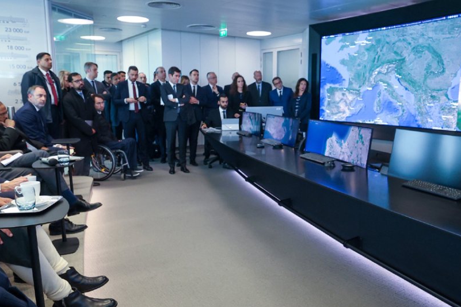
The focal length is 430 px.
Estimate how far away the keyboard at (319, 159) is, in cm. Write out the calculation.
Opposite edges: (301, 153), (333, 163)
True size ≈ 29.0 cm
Size in pixels = √((333 - 301)² + (163 - 153)²) = 34 px
Depth = focal length · true size / size in pixels = 430 · 29.0 / 34 = 366.8 cm
